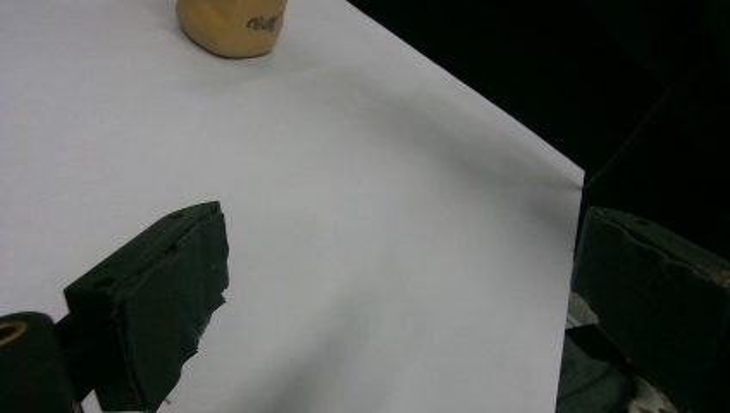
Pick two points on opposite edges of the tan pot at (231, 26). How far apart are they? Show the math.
Actual size ≈ 7.8 cm
Edge pixels: (183, 29), (281, 29)
Size in pixels = 281 − 183 = 98 px
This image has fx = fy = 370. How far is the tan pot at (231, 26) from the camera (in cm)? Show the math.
Distance from the camera = focal length × actual size ÷ size in pixels = 370 × 7.8 ÷ 98 = 29.4 cm
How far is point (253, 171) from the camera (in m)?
0.227
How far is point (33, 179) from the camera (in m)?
0.164
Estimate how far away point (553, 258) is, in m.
0.308
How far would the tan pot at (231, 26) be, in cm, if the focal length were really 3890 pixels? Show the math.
Distance from the camera = focal length × actual size ÷ size in pixels = 3890 × 7.8 ÷ 98 = 309.6 cm
